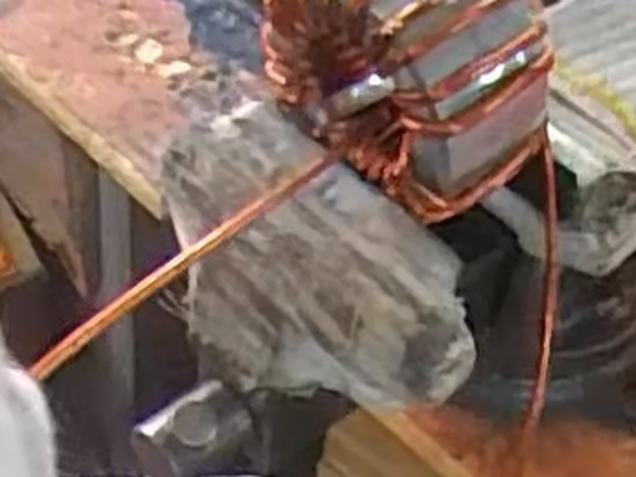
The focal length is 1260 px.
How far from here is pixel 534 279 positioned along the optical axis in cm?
40.9

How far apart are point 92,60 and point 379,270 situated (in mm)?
290

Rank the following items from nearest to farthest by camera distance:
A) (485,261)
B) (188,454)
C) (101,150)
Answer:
(188,454)
(485,261)
(101,150)

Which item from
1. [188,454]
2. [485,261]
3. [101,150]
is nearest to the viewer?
[188,454]

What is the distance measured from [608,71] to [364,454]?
0.695 metres

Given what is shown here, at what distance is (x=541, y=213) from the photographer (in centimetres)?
36.5

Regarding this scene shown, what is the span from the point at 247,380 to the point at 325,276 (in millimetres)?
41

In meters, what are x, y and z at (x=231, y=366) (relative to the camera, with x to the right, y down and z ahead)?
(-0.024, 0.036, 0.351)

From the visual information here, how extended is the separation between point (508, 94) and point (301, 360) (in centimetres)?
8.8

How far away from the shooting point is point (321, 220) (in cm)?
33.7

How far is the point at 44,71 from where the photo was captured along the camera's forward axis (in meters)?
0.565

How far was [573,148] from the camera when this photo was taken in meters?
0.364

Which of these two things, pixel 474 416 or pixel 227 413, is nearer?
pixel 227 413

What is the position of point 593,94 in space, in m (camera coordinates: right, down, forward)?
(0.087, -0.046, 0.403)

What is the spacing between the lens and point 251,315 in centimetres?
33.9

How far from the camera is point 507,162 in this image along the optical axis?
331 mm

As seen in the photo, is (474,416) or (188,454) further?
(474,416)

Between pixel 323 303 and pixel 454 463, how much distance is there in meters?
0.138

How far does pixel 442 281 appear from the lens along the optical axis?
322mm

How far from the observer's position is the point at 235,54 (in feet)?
1.905

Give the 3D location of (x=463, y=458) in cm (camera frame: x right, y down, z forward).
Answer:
(5.2, 7.8, 44.2)

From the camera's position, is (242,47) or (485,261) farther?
(242,47)

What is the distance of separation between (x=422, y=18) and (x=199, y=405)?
0.124m
